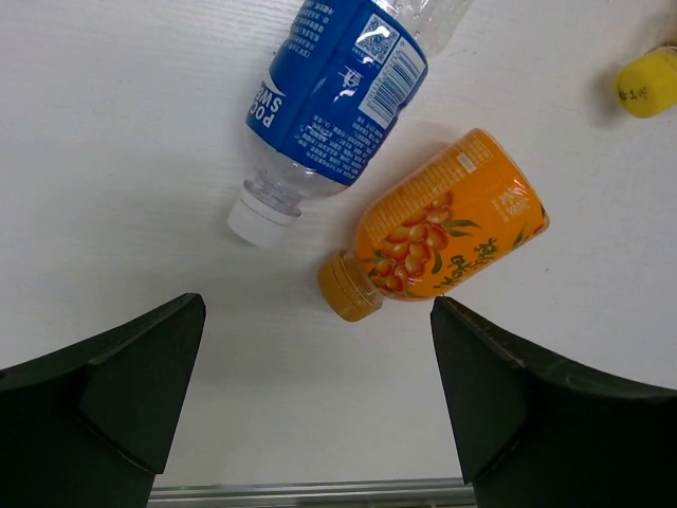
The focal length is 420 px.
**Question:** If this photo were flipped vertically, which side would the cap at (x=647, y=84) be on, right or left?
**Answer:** right

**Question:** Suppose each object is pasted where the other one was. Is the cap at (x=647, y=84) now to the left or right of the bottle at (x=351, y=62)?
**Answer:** left

